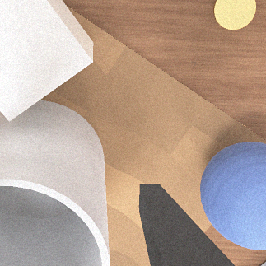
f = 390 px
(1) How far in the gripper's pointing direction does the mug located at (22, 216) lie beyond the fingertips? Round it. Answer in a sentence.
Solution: The mug located at (22, 216) lies ahead of the gripper tips, along the gripper axis, by 9 cm.
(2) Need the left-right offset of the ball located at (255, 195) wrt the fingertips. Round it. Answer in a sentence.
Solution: The off-center distance of the ball located at (255, 195) from the gripper centerline is 9 cm to the right.
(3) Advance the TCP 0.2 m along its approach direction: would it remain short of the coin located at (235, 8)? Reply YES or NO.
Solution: NO
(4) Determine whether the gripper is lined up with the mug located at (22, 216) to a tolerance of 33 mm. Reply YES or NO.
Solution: NO
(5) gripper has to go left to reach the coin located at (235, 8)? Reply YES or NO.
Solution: NO
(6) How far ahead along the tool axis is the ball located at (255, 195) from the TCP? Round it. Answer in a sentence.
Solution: To be level with the ball located at (255, 195), the gripper must still advance 4 cm.
